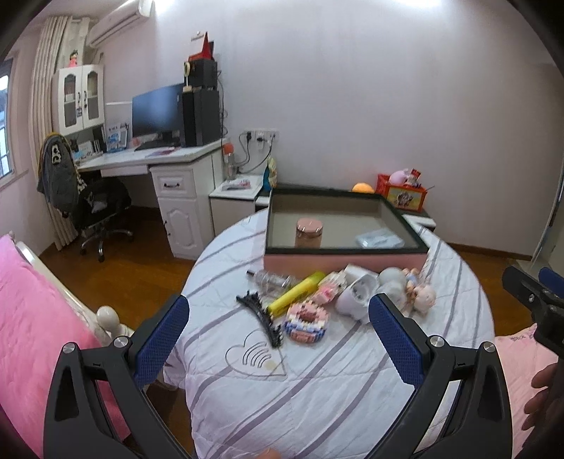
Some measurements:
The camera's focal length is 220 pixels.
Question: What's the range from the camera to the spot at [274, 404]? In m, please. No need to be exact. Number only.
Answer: 0.17

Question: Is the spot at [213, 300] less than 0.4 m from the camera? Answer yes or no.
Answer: yes

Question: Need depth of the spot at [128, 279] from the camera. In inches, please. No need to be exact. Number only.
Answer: 48

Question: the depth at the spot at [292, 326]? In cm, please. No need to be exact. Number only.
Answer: 24

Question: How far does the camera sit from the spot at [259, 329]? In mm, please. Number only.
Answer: 249

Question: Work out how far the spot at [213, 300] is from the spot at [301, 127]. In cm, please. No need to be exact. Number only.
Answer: 137

